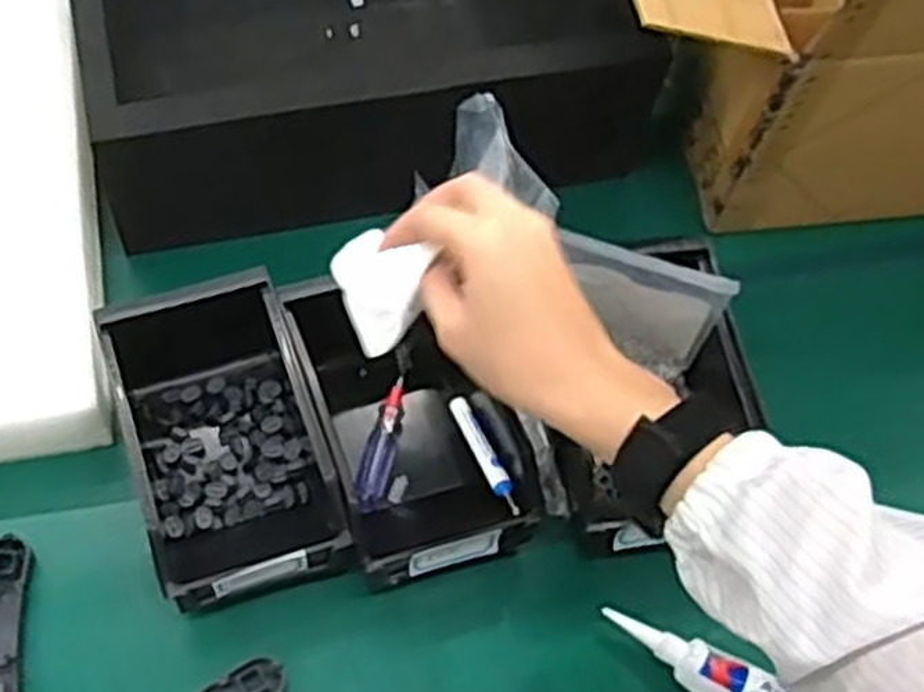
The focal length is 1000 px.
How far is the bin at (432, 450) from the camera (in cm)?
58.3
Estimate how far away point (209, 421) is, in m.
0.542
